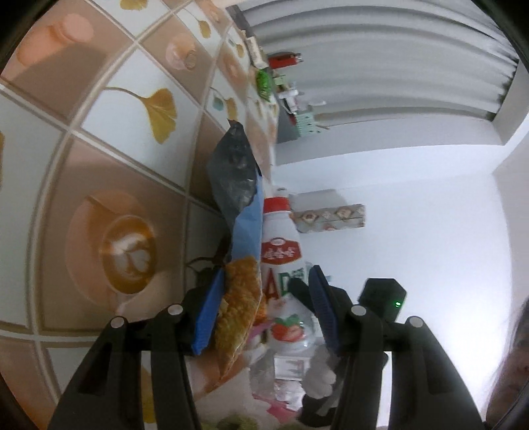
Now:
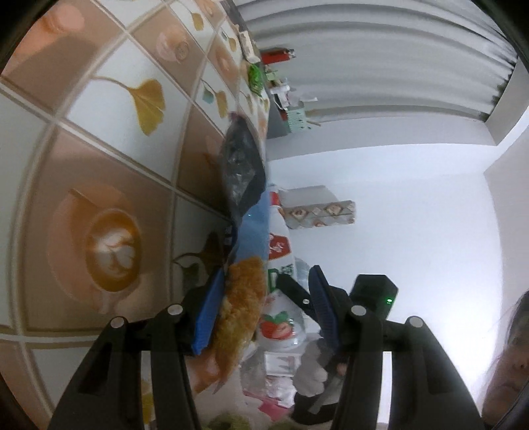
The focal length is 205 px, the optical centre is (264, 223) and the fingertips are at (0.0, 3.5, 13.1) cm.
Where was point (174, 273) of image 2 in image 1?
[187, 276]
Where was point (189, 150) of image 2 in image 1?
[201, 157]
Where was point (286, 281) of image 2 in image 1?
[297, 285]
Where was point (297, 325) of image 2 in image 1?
[307, 328]
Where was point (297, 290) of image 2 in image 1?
[307, 294]
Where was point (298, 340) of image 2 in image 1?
[308, 343]
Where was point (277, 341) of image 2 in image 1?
[287, 343]
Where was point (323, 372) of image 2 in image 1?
[331, 375]
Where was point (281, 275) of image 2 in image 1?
[292, 279]
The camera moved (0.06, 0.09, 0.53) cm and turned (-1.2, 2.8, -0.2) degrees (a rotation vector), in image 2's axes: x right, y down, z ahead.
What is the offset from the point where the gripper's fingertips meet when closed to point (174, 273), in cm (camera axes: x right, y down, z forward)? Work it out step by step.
Match in image 1: (187, 276)
Lens distortion: small
With the camera's turn undone = (187, 276) rotated by (1.2, -2.8, 0.2) degrees = (176, 272)
Parallax in x = 176 - 174 = 2 px, too small to triangulate
Estimated depth ≈ 13.6 cm
Right of the camera ≈ -6.6 cm
Down from the camera ≈ 3.7 cm
Offset = (right, down, depth) - fingertips = (-6.6, 3.7, 13.6) - (0.0, 3.5, 13.1) = (-6.6, 0.2, 0.5) cm
If I closed now, would that point be between the fingertips? no
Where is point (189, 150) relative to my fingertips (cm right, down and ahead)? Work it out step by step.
Match in image 1: (201, 157)
Lens distortion: small
With the camera's turn undone = (201, 157) rotated by (1.2, -2.8, 0.2) degrees = (190, 151)
Parallax in x = 190 - 189 = 1 px, too small to triangulate
Estimated depth ≈ 16.8 cm
Right of the camera ≈ -6.8 cm
Down from the camera ≈ -6.6 cm
Offset = (right, down, depth) - fingertips = (-6.8, -6.6, 16.8) - (0.0, 3.5, 13.1) = (-6.8, -10.1, 3.7) cm
If I closed now, would that point be between the fingertips? no
